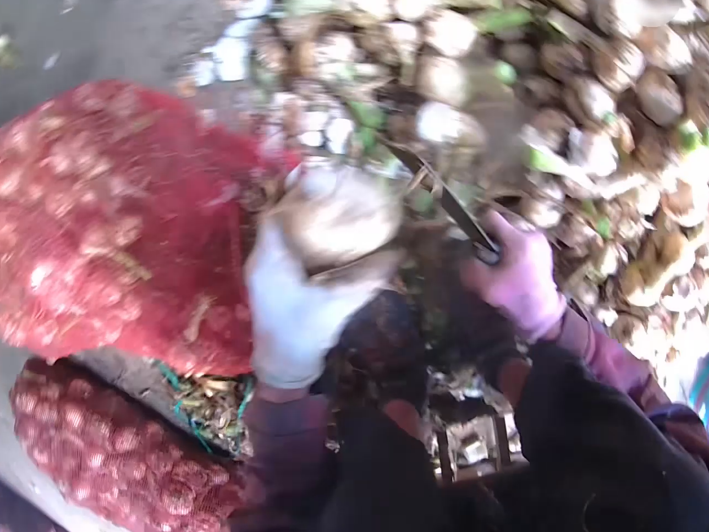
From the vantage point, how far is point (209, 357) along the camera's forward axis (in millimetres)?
464

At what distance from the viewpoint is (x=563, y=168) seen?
0.779ft

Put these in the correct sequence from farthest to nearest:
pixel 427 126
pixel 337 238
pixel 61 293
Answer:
pixel 61 293 → pixel 427 126 → pixel 337 238

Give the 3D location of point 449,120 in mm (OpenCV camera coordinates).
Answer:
(91, -138, 290)

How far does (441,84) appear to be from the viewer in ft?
0.951

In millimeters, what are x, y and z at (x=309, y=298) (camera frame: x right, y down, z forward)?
(-26, 19, 193)

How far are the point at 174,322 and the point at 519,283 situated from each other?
0.452 metres

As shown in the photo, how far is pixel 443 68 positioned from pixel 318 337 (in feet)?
0.871

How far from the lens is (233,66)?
0.344 m

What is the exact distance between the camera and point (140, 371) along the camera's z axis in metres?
0.532

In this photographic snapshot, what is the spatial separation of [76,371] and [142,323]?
0.858 ft

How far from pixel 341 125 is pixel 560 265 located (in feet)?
1.058

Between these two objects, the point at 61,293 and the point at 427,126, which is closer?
the point at 427,126

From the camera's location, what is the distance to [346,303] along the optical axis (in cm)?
19.2

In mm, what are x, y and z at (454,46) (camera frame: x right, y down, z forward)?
(100, -215, 269)

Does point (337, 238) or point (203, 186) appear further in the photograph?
point (203, 186)

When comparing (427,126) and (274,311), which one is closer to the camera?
(274,311)

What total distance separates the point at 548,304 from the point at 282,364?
0.738 ft

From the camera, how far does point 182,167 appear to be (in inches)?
15.46

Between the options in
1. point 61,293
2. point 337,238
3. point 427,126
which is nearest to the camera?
point 337,238

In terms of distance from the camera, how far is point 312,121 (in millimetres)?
351

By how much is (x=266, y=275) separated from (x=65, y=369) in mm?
627

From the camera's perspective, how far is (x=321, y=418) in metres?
0.241
